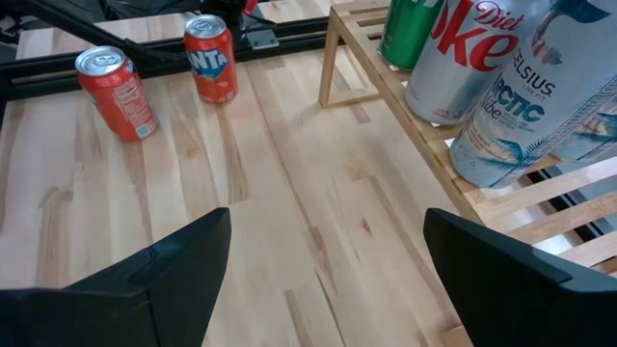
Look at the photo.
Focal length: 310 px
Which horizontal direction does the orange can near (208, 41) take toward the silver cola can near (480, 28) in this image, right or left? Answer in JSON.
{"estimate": "right"}
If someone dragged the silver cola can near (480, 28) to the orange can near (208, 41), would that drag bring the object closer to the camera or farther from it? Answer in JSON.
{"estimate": "farther"}
